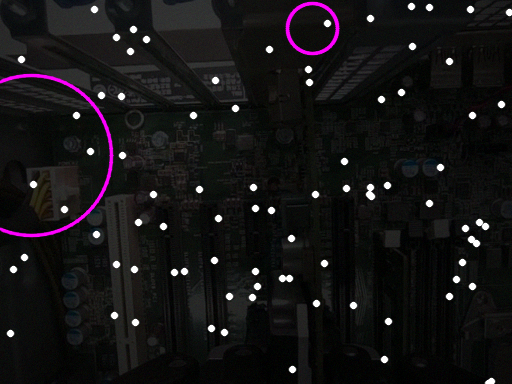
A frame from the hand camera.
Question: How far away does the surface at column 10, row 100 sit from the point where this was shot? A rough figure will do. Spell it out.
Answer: fourteen centimetres

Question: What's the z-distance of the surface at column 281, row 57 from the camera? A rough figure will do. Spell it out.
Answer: ten centimetres

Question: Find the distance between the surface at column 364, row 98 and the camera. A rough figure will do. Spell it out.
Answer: eighteen centimetres

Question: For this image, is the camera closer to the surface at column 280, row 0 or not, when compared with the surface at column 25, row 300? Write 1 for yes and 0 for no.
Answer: 1

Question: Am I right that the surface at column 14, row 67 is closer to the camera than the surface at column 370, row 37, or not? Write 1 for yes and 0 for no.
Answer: 0

